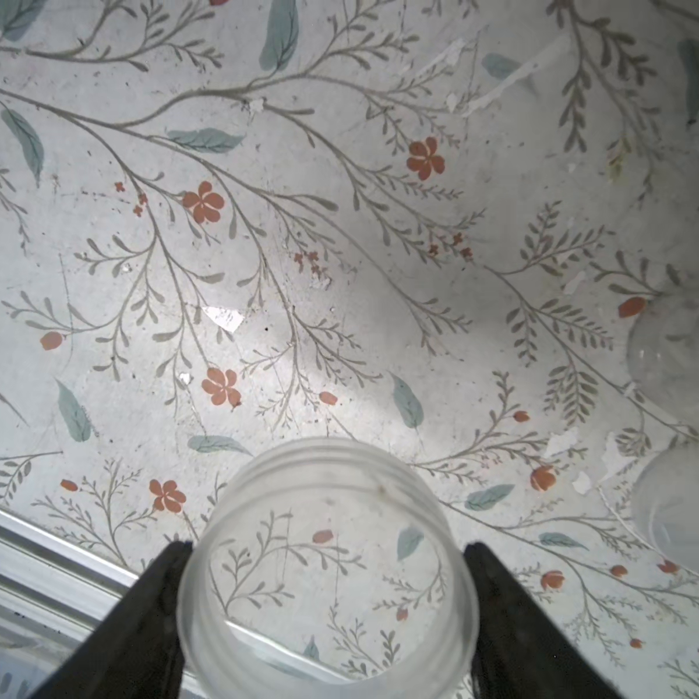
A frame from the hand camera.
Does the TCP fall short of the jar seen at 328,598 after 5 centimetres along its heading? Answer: Yes.
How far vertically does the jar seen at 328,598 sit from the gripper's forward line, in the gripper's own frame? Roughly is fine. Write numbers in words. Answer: Down twelve centimetres.
